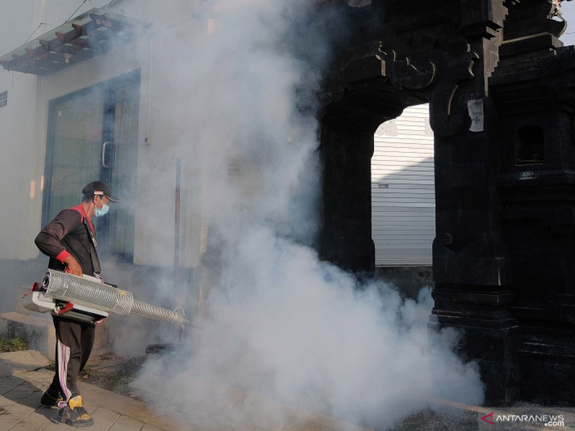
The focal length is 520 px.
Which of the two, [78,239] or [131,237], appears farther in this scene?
[131,237]

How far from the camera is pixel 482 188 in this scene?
4628mm

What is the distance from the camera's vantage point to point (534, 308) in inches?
178

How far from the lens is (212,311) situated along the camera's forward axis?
231 inches

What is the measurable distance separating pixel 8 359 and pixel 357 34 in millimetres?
5483

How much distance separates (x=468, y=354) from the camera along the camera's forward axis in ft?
14.8

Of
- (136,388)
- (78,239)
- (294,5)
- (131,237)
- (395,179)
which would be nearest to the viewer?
(78,239)

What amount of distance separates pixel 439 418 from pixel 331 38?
4.16m

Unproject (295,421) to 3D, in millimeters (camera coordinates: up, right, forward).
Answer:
(-1605, 59, 4012)

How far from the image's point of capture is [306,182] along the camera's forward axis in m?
6.22

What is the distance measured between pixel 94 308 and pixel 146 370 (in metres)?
1.70

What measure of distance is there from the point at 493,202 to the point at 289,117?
103 inches

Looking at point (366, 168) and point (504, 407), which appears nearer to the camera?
point (504, 407)

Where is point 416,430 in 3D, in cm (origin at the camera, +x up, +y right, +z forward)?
(-159, 95, 380)

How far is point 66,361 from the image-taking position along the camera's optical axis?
13.3 ft

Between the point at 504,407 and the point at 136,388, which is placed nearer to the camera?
the point at 504,407

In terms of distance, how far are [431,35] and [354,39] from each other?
0.99 meters

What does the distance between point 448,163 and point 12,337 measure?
6.27 meters

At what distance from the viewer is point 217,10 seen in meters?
6.20

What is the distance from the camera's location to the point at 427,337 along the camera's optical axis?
513 centimetres

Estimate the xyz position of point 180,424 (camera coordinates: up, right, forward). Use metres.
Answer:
(-1.59, -0.82, 3.92)

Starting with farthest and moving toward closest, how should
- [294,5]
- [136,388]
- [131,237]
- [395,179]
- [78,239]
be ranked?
[395,179] > [131,237] > [294,5] > [136,388] > [78,239]

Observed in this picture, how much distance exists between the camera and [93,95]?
846 cm
